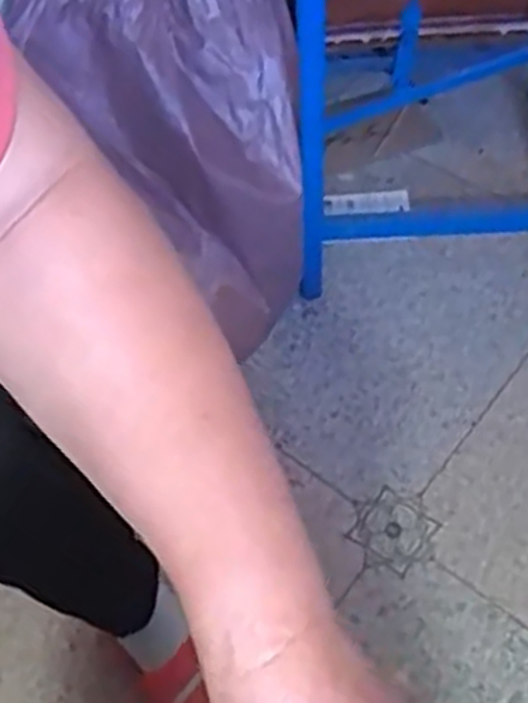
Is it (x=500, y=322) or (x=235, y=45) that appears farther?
(x=500, y=322)

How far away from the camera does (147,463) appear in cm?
31.3

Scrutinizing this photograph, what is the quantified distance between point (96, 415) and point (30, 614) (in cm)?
89.4

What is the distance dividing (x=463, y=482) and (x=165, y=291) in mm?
932

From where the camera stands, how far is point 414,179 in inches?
60.74

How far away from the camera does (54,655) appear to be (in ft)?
3.661

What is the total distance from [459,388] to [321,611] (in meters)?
0.989

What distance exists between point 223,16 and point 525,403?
656 millimetres

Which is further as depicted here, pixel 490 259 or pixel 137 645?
pixel 490 259

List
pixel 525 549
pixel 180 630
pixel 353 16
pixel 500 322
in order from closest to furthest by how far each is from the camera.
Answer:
1. pixel 180 630
2. pixel 525 549
3. pixel 500 322
4. pixel 353 16

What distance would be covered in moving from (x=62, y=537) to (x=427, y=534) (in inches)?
18.17

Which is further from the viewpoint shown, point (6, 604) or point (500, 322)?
point (500, 322)

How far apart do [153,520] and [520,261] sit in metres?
1.201

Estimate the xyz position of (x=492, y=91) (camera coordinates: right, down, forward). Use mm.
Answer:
(417, -474, 1594)

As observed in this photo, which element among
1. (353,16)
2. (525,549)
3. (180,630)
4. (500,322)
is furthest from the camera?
(353,16)

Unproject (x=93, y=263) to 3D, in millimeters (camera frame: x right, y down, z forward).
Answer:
(-60, -31, 320)

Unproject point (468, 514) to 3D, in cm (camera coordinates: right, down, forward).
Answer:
(25.7, 20.2, 116.7)

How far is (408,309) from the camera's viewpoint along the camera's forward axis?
4.446ft

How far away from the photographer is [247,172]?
1.109m

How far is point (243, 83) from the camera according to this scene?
1.110m

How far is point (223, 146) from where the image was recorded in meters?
1.105

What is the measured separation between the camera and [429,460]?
121.4 centimetres

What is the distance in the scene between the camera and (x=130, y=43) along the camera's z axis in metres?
0.985
